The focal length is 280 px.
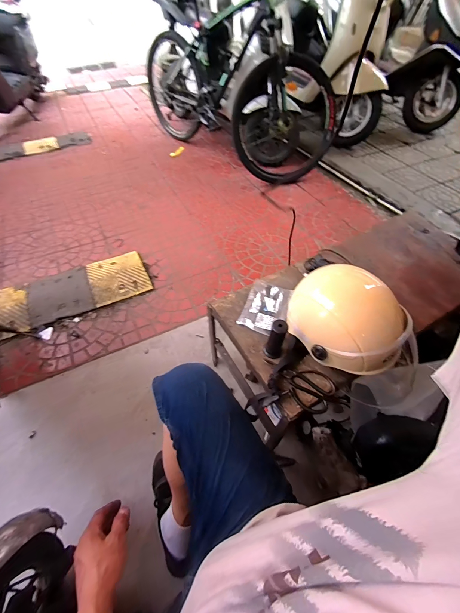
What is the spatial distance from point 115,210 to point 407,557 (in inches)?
71.25

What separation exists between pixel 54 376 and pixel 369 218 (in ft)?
5.569

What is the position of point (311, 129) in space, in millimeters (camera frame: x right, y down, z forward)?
(607, -1320, 2090)

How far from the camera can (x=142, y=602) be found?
69.4cm

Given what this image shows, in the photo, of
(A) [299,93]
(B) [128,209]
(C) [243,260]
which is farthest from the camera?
(A) [299,93]

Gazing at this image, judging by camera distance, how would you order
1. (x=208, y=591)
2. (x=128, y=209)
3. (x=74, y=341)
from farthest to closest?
(x=128, y=209) > (x=74, y=341) > (x=208, y=591)

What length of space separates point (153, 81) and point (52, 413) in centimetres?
244.1

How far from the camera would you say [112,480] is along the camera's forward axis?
842mm

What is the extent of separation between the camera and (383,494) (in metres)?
0.242

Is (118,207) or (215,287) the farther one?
(118,207)

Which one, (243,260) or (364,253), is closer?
(364,253)

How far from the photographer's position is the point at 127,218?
62.32 inches

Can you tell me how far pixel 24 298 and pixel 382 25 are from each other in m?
2.463

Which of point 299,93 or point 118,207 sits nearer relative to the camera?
point 118,207

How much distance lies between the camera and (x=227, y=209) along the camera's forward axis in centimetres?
163.3

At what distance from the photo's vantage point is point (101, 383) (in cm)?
97.5

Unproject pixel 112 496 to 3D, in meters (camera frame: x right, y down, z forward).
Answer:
(-0.343, 0.552, 0.814)

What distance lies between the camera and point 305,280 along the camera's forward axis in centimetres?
64.6

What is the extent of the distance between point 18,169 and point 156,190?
1.151 metres

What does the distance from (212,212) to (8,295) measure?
1.071 metres

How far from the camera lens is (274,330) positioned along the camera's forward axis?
58.0cm

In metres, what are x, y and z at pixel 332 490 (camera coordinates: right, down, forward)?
(0.283, 0.507, 0.770)

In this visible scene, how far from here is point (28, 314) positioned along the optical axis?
3.773 feet
